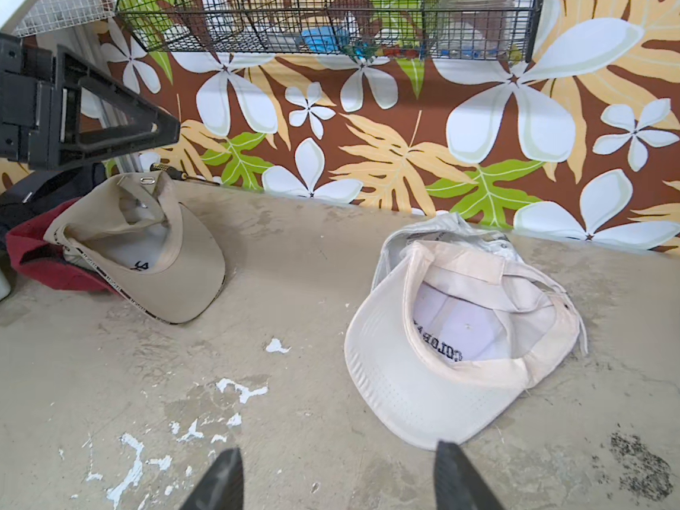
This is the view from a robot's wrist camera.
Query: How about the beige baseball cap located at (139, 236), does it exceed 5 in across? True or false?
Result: True
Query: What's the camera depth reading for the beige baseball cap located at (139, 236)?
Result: About 23.0 in
